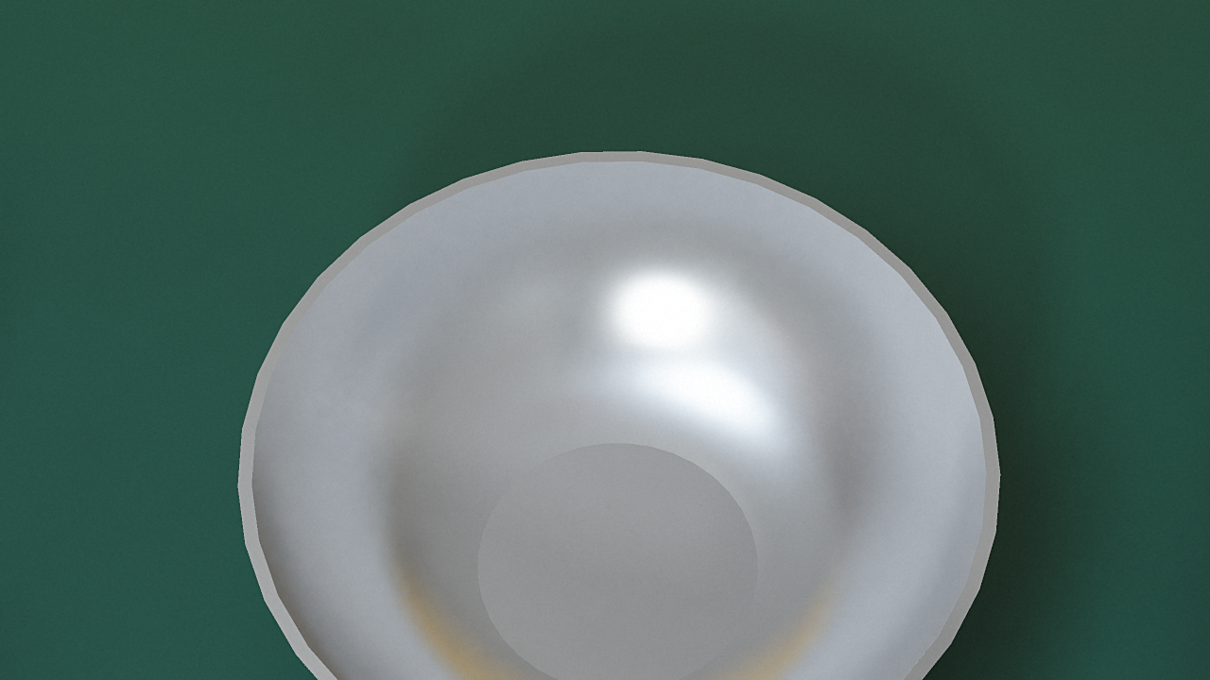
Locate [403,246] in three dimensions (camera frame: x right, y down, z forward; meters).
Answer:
(-0.047, -0.022, 0.556)

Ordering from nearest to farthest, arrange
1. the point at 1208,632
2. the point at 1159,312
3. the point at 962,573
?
1. the point at 962,573
2. the point at 1208,632
3. the point at 1159,312

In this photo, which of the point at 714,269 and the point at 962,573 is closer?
the point at 962,573

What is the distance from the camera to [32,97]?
64.3 cm

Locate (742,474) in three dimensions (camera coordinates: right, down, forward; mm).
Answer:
(33, 32, 573)

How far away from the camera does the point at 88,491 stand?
576 mm

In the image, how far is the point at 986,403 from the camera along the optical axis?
1.721ft

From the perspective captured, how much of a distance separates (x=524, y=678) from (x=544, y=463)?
57mm

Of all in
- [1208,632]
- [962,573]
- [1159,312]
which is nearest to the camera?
[962,573]

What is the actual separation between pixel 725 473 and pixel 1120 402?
0.332ft

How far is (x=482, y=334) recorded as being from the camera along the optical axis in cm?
57.7

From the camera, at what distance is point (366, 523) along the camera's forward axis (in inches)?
21.78

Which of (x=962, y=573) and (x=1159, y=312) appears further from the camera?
(x=1159, y=312)

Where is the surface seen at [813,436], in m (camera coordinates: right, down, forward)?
(0.050, 0.023, 0.570)

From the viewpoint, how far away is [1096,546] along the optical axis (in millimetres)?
568

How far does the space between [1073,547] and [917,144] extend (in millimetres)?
125

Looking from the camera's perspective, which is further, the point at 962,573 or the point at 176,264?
the point at 176,264

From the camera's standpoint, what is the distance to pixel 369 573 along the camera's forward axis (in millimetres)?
547

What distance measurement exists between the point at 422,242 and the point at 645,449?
75 millimetres

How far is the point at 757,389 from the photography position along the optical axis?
57.7 cm

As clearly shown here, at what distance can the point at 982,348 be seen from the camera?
1.966ft

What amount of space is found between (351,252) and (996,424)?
16.5 centimetres
